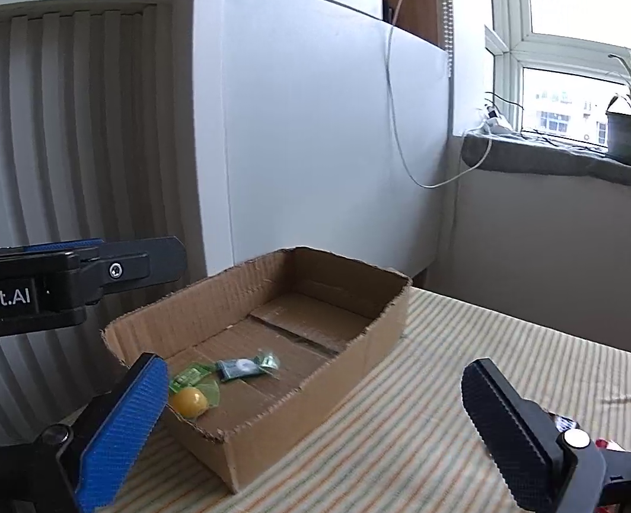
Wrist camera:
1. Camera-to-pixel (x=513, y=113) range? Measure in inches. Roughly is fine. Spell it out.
Forty-eight inches
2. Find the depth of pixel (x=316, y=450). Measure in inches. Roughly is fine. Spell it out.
Nine inches
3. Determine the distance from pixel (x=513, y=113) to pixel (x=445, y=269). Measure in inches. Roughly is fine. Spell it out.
Thirty-three inches
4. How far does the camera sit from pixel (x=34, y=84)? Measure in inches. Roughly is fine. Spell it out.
Eleven inches
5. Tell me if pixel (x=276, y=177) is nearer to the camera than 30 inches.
Yes
